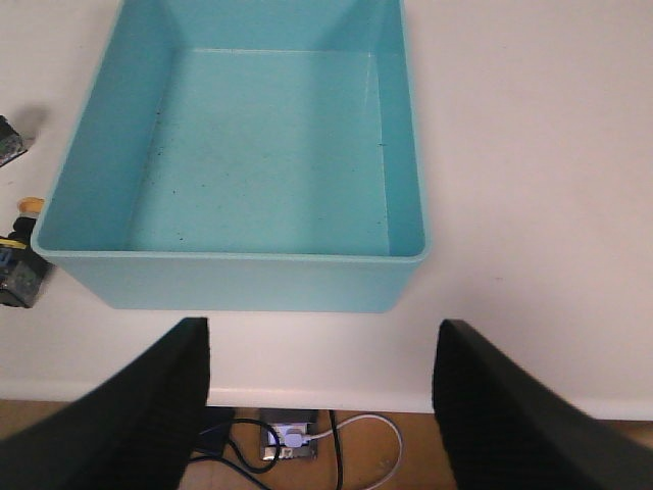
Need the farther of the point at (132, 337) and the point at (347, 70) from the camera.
point at (347, 70)

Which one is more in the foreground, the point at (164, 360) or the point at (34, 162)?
point at (164, 360)

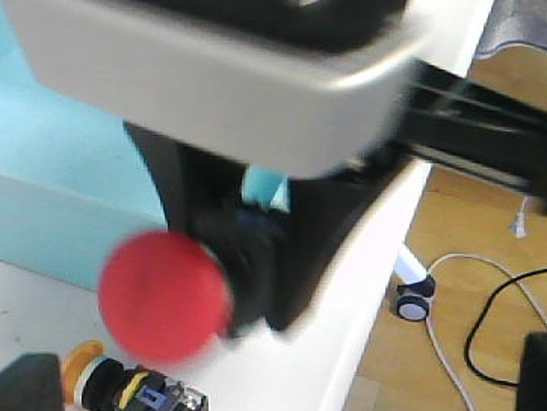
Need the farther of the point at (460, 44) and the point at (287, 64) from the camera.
point at (460, 44)

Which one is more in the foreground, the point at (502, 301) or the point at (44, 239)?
point at (44, 239)

